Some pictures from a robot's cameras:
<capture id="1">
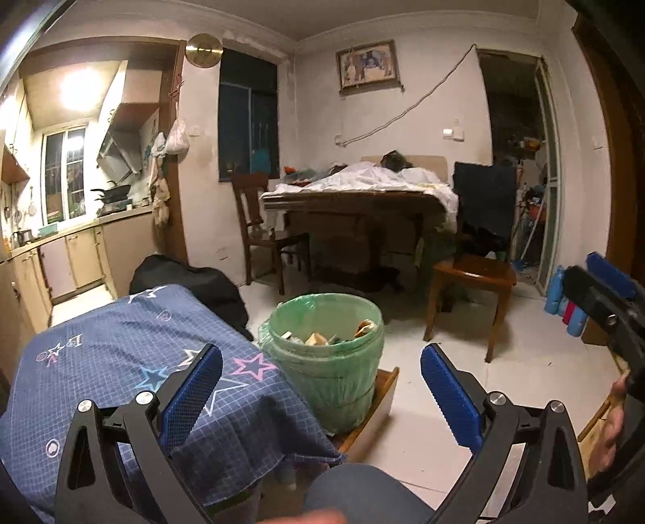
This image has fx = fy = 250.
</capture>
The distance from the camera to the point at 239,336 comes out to 369 millimetres.
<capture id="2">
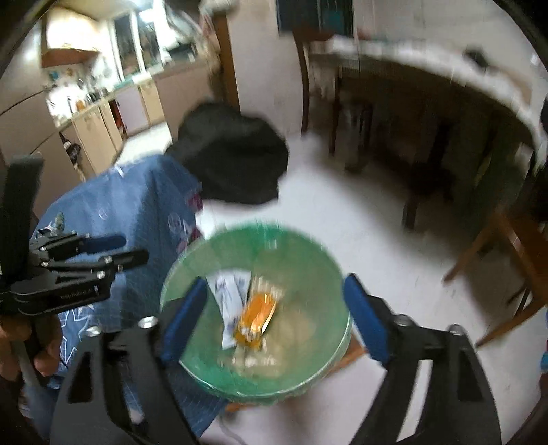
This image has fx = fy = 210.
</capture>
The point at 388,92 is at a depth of 552 millimetres.
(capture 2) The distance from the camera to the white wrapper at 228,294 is 333 millimetres.
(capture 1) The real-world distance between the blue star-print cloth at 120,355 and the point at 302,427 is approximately 309 millimetres.
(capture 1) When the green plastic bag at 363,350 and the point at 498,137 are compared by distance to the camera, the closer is the green plastic bag at 363,350.
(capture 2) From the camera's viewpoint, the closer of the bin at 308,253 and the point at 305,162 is the bin at 308,253.
